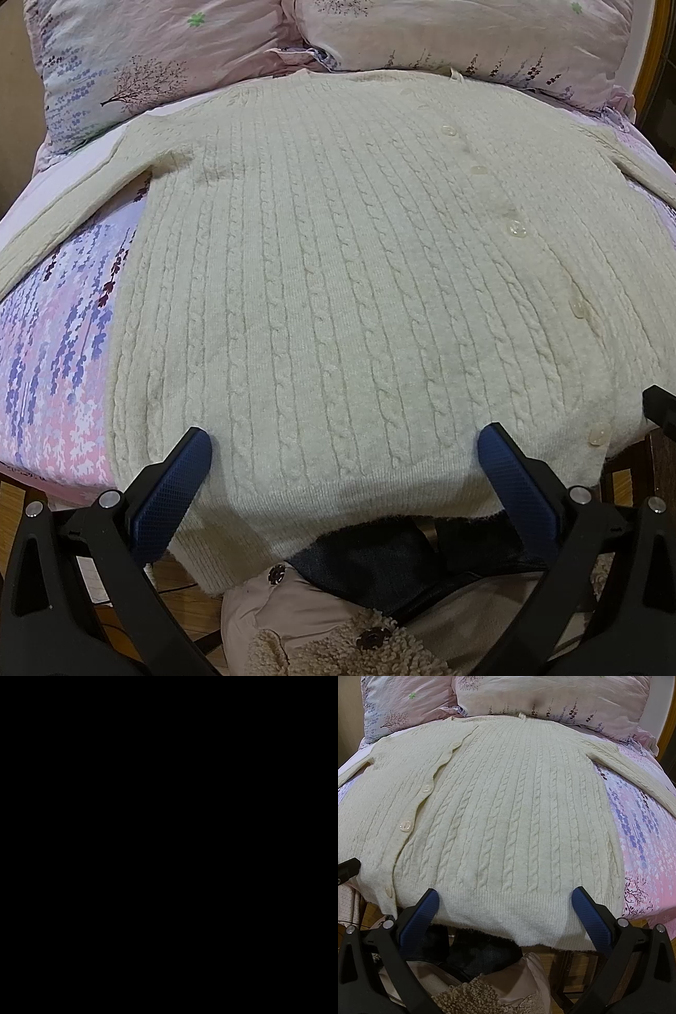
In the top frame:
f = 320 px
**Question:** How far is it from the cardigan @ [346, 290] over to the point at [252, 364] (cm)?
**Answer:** 4.9 cm

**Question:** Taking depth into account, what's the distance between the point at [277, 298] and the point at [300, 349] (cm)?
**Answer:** 2.6 cm

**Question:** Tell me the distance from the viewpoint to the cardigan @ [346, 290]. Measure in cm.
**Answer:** 13.3 cm

